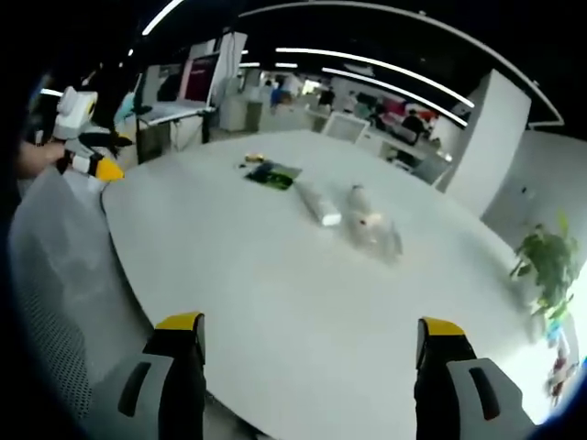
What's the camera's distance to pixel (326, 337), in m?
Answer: ~0.211 m
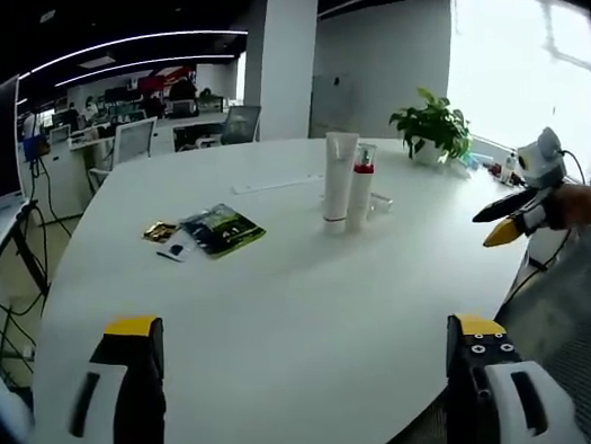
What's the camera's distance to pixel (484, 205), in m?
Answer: ~0.604 m
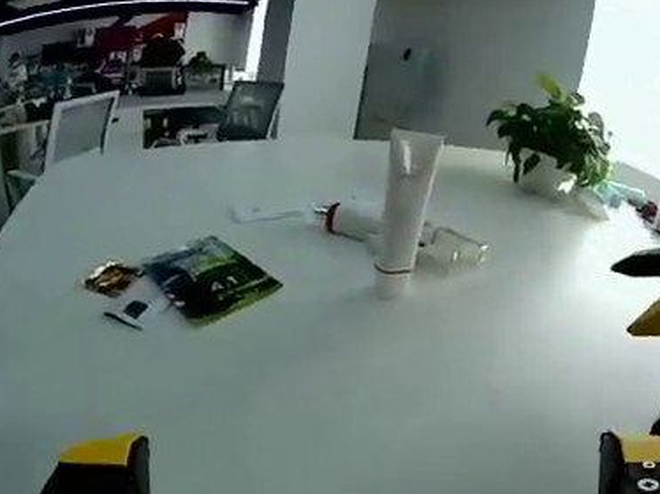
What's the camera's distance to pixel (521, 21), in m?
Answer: ~2.218 m
